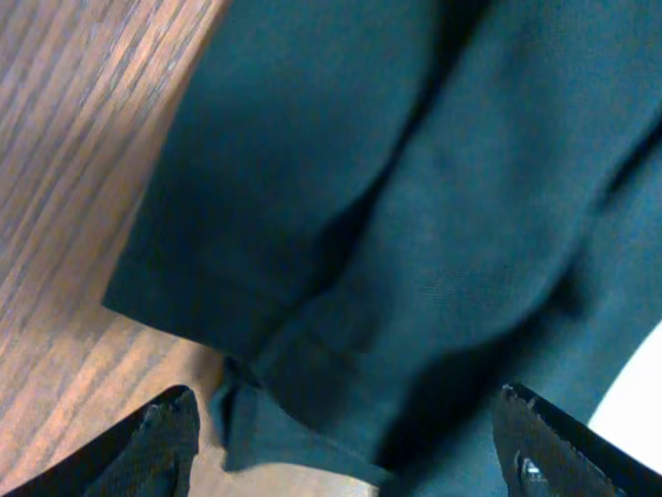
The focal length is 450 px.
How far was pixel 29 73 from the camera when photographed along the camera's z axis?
155mm

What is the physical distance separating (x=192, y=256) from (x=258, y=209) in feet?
0.086

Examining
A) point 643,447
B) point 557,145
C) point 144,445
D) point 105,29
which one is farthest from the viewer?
point 643,447

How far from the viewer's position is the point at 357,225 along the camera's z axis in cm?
14.8

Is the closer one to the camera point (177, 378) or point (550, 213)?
point (550, 213)

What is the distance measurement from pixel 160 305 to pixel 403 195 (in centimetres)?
8.5

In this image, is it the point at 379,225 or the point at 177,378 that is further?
the point at 177,378

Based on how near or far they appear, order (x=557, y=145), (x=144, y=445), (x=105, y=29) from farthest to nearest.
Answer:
(x=105, y=29), (x=557, y=145), (x=144, y=445)

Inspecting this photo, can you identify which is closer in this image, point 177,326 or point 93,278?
point 177,326

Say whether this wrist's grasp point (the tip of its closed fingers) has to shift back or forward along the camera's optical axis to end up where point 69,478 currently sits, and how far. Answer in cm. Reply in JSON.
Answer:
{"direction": "back", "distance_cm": 3.6}

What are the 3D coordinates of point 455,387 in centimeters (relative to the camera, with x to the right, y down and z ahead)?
(4.1, 4.6, 14.6)

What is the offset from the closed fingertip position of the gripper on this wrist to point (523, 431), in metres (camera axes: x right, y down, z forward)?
(0.032, 0.000, -0.015)

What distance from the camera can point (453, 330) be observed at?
0.469ft

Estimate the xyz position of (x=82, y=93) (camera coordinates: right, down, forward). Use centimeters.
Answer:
(-8.5, -5.3, 15.6)

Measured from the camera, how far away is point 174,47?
6.09 inches

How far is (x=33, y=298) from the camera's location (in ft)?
0.541

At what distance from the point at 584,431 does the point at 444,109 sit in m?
0.102

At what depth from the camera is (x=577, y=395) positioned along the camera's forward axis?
15.6cm

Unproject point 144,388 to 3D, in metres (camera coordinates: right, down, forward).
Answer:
(-0.070, 0.052, 0.169)

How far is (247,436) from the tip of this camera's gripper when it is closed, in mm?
80

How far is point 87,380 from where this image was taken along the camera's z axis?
0.553 ft

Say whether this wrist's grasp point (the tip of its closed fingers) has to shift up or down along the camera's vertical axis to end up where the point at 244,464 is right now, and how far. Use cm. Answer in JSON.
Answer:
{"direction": "down", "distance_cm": 4.6}

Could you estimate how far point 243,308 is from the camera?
0.478 feet

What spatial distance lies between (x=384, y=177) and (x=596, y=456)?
10.3 centimetres

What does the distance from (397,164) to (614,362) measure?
0.357 feet

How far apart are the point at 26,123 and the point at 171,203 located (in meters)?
0.061

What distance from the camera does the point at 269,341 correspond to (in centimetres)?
14.4
